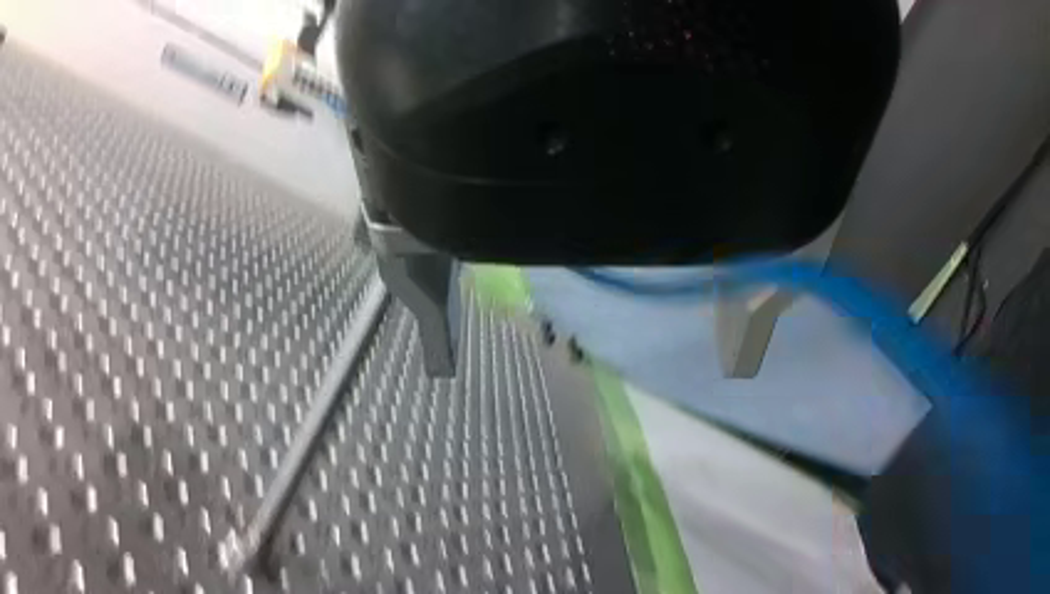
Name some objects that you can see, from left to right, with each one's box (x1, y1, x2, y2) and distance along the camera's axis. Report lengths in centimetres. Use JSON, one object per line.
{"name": "metal rod", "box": [223, 275, 389, 577], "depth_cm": 23.2}
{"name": "small black part", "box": [297, 12, 324, 57], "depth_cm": 35.2}
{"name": "green tape", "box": [468, 265, 530, 312], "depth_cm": 73.0}
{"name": "green tape", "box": [594, 366, 698, 594], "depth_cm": 37.9}
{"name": "black cable", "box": [953, 245, 988, 356], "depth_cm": 100.7}
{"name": "black cable", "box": [966, 134, 1050, 250], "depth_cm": 104.9}

